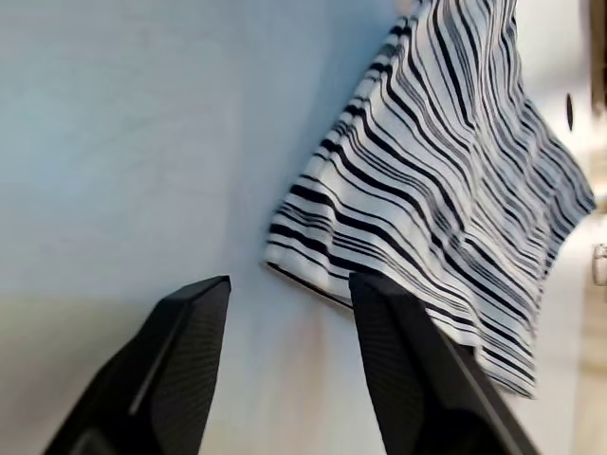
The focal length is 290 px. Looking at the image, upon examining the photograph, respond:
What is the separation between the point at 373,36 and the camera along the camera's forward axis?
0.146 meters

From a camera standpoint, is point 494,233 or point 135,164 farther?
point 494,233

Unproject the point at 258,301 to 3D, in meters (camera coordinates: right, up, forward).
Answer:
(-0.017, -0.021, 0.112)

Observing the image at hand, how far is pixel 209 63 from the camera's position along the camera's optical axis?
0.105 metres

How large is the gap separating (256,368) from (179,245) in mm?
55

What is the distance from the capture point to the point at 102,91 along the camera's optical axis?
86 millimetres

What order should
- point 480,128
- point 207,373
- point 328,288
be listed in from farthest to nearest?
point 480,128 → point 328,288 → point 207,373

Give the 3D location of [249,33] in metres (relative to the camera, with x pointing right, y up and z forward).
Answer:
(-0.020, 0.084, 0.113)

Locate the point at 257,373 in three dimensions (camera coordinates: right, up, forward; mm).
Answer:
(-17, -49, 112)

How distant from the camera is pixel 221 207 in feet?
0.348

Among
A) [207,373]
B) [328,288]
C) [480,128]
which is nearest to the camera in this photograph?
[207,373]

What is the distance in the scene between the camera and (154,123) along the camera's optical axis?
9.4 centimetres

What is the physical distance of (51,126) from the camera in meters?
0.079

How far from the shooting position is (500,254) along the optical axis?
221mm

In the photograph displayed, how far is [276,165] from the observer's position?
117mm

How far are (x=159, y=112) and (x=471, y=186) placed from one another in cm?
19.0

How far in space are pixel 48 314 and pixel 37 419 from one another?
0.029 m

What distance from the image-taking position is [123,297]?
0.291 ft

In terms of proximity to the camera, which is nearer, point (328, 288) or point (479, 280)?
point (328, 288)

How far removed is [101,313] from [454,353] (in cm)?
9.5

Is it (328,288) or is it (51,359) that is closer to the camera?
(51,359)

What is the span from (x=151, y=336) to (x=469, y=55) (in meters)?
0.219

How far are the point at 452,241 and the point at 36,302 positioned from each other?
19.9 centimetres
